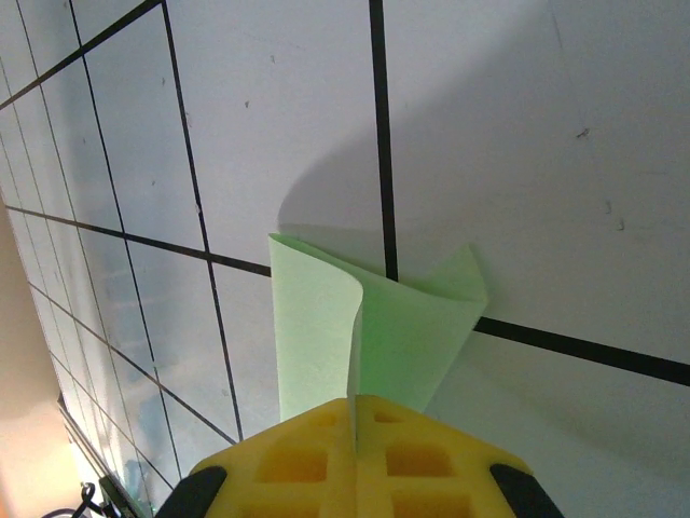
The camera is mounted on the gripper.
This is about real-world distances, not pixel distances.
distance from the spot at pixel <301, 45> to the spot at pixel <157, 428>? 294mm.
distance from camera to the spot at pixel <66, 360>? 508mm.
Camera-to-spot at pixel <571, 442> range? 90mm.
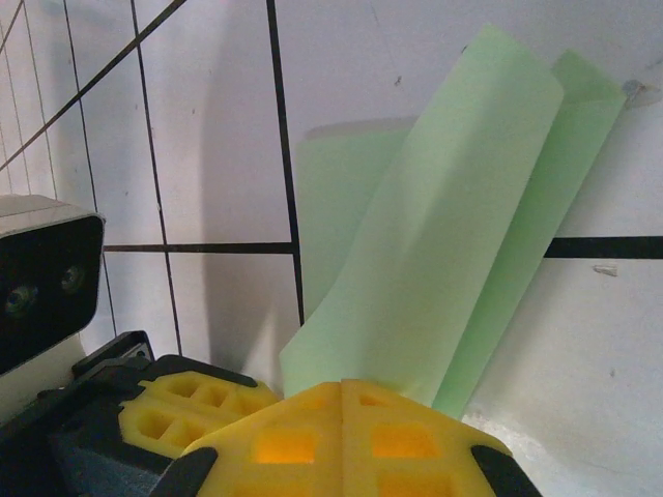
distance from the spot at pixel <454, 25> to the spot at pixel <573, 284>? 59mm.
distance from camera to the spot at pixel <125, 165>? 224mm.
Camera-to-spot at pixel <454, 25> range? 87mm.
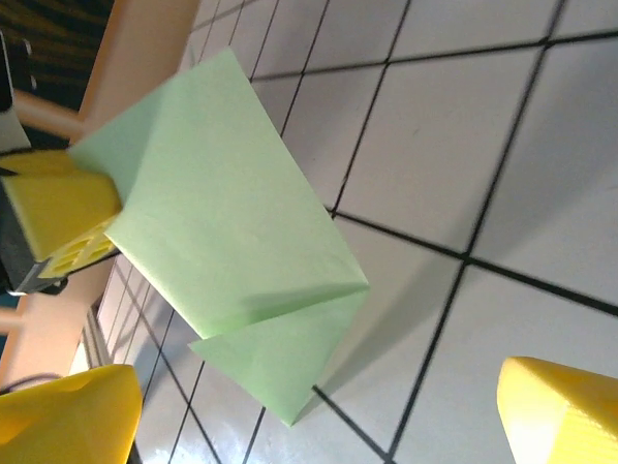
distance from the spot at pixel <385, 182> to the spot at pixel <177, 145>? 128mm.
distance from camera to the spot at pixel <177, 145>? 142mm.
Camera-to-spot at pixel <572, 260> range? 149mm.
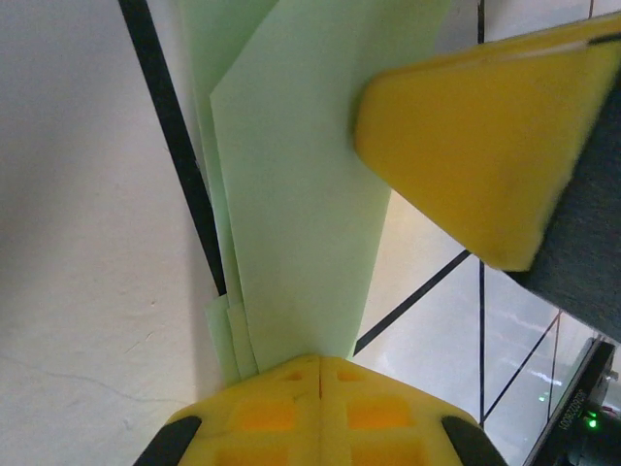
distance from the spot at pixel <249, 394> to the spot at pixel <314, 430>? 16mm.
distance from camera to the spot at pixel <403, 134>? 67mm.
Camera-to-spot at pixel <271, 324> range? 80mm.
